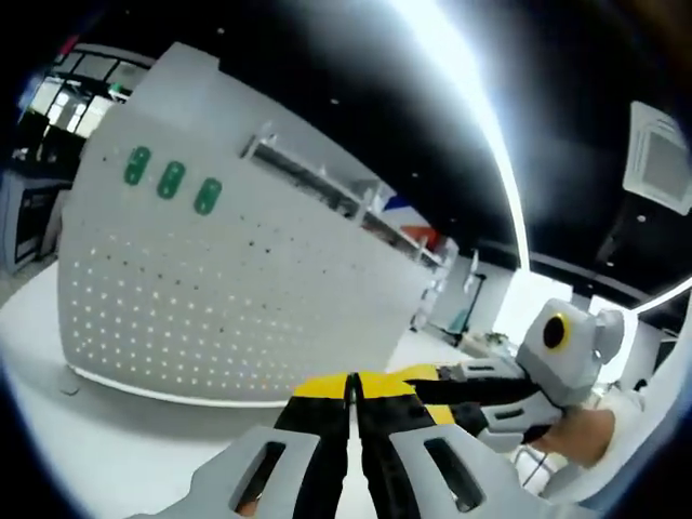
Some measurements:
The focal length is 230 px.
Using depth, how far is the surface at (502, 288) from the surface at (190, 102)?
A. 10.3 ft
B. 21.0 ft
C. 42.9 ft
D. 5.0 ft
B
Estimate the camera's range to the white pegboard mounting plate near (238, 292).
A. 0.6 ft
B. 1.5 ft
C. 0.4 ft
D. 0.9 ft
D
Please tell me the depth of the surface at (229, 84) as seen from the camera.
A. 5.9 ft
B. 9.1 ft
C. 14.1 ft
A
